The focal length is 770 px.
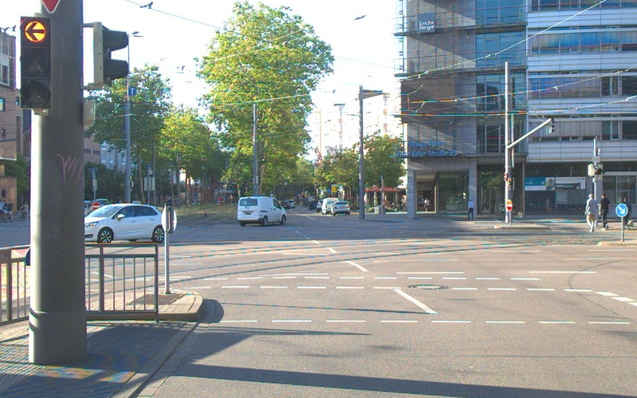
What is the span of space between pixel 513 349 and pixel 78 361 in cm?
439

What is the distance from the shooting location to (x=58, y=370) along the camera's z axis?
23.2 ft

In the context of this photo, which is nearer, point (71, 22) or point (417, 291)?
point (71, 22)

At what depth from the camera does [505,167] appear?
2296 inches

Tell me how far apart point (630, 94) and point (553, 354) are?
2225 inches

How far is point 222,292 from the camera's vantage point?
1321cm

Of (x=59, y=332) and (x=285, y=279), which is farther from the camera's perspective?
(x=285, y=279)

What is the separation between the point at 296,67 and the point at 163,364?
6015cm

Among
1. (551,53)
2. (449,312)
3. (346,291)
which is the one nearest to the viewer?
(449,312)

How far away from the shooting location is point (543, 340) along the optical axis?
870 centimetres

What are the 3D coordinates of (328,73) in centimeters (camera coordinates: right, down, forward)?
(92, -1139, 7337)

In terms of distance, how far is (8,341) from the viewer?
28.3 feet

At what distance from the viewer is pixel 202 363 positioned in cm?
750

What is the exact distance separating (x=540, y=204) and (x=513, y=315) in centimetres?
5380

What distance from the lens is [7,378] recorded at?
675 cm

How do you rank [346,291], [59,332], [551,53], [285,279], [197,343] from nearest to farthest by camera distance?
1. [59,332]
2. [197,343]
3. [346,291]
4. [285,279]
5. [551,53]

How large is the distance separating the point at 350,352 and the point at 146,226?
76.1ft

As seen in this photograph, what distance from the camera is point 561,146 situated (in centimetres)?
5970

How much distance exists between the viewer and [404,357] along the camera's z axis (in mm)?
7765

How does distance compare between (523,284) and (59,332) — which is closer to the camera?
(59,332)

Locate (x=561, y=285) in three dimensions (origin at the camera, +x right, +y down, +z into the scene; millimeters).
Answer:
(4567, 1557, 14421)

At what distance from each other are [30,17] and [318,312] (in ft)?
18.3

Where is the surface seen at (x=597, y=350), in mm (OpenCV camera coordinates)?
(2946, 1532, 8116)
